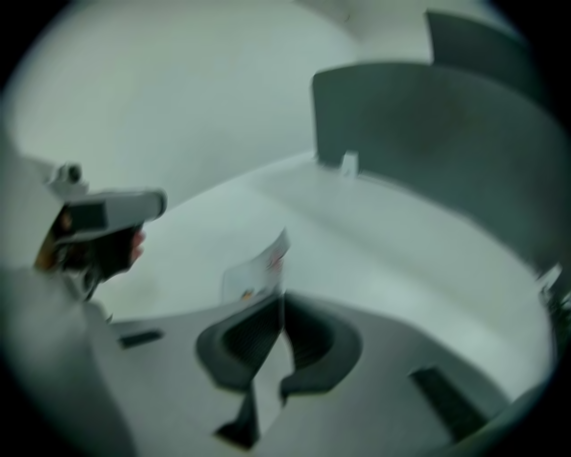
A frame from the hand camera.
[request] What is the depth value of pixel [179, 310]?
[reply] 0.119 m
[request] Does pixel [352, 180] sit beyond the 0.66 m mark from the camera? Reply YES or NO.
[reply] NO
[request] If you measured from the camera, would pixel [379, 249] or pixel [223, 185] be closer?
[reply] pixel [379, 249]
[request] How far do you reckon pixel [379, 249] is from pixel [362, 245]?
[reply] 0.022 m
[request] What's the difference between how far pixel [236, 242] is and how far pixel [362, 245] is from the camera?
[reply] 0.037 m
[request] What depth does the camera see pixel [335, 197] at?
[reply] 0.246 m
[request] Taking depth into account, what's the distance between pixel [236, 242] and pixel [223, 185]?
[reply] 0.278 m
